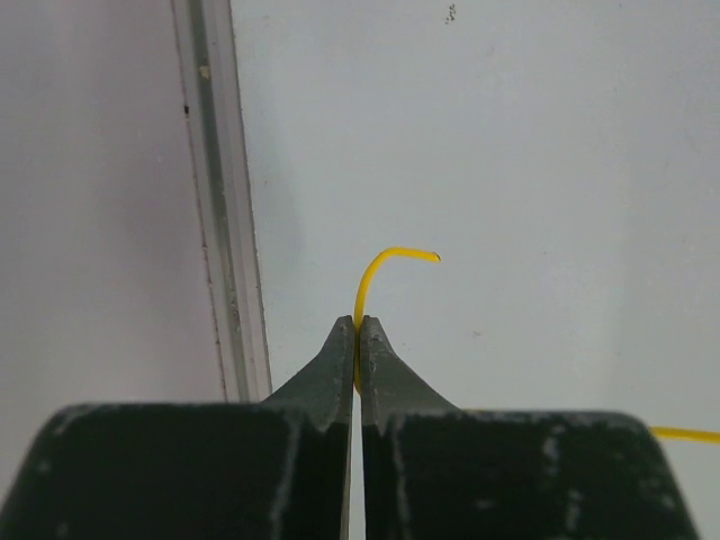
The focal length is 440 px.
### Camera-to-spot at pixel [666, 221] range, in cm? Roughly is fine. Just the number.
20

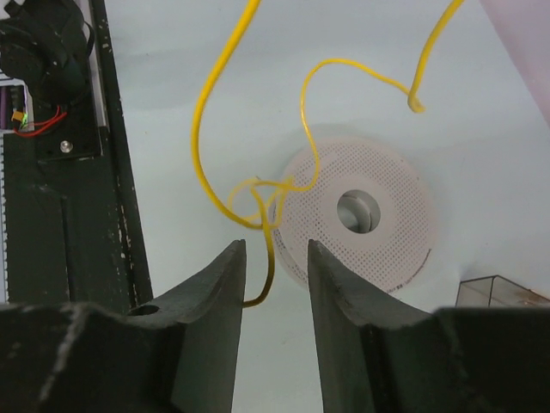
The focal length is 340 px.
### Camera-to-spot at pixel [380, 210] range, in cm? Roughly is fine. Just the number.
40

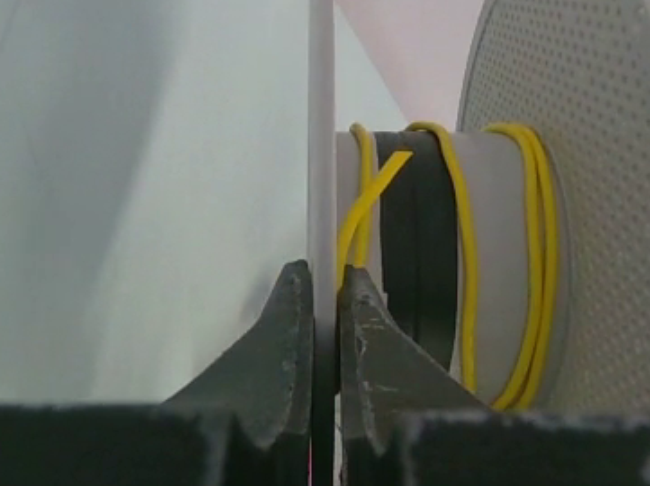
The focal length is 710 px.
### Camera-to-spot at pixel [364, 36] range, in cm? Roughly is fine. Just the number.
56

